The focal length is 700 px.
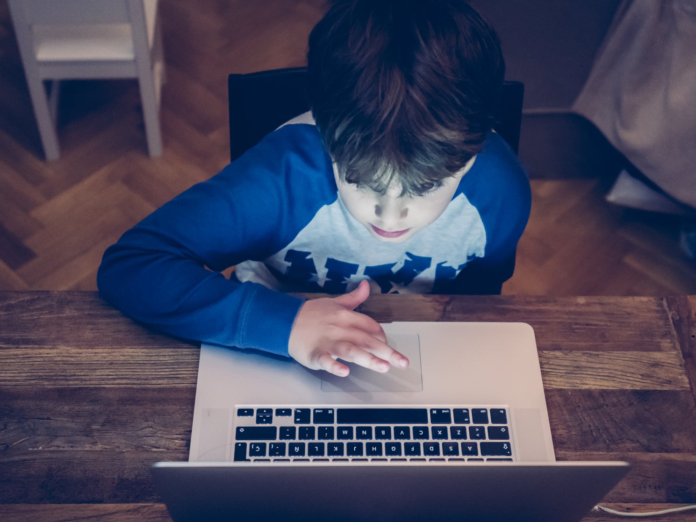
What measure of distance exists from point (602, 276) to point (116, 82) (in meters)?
1.53

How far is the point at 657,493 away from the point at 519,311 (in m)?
0.25

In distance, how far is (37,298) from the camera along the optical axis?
86 centimetres

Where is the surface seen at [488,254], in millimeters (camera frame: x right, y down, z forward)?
(208, -10, 1025)

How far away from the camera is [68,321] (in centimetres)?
84

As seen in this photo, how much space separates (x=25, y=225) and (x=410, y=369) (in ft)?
4.52

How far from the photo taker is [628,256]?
71.1 inches

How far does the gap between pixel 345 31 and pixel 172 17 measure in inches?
69.9

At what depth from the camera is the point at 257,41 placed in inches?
88.5

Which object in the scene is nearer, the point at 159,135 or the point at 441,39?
the point at 441,39

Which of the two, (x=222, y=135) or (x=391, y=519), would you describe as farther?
(x=222, y=135)

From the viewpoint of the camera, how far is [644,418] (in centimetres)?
78

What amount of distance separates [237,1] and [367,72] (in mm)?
1839

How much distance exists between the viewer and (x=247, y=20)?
7.60 ft

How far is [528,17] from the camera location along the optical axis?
1.52m

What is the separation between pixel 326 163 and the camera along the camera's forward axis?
2.99ft

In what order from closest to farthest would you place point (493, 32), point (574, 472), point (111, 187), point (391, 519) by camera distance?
1. point (574, 472)
2. point (391, 519)
3. point (493, 32)
4. point (111, 187)

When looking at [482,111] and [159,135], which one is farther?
[159,135]

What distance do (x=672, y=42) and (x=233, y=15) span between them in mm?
1407

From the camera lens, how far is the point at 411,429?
2.45 feet

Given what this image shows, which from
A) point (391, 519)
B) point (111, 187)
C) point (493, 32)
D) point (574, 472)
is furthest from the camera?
point (111, 187)

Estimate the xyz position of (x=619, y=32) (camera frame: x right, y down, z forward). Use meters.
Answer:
(0.62, -0.52, 1.55)

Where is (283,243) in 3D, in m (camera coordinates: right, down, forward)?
(-0.09, -0.02, 0.97)
